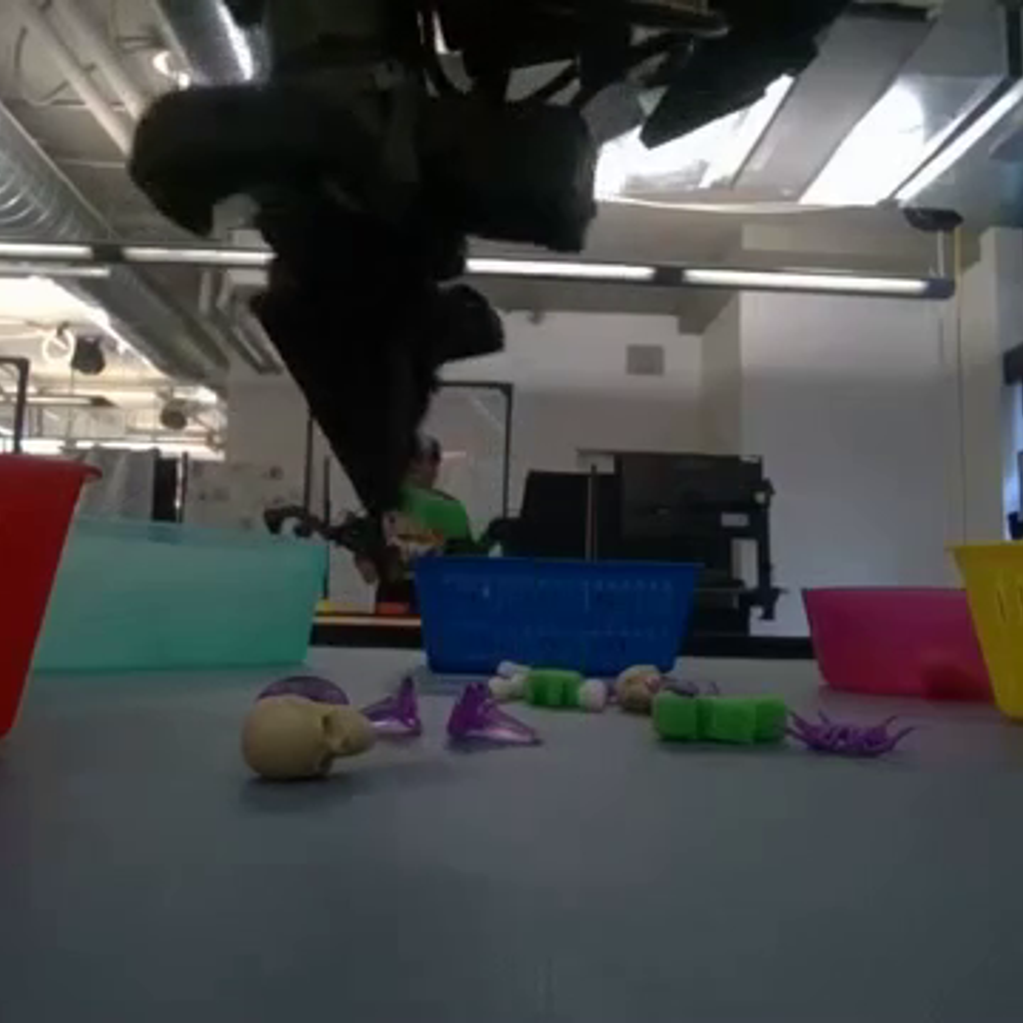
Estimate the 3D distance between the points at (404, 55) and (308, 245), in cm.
7.9
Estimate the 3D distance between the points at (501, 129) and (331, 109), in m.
0.076
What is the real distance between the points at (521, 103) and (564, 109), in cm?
1.4
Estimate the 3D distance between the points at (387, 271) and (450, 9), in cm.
11.2
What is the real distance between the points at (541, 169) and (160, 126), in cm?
11.3
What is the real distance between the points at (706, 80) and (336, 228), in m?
0.294
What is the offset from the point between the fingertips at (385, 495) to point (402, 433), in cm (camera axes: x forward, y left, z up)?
0.6, -0.5, 2.2
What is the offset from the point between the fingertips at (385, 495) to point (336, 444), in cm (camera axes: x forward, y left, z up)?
-0.6, 1.5, 1.7
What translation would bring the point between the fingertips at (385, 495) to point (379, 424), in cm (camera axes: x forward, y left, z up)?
-1.1, 0.1, 2.3
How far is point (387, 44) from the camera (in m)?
0.317
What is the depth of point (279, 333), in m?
0.306
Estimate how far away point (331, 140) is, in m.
0.234
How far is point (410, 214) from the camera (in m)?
0.316
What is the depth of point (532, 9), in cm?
31.9
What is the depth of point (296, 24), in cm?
31.7
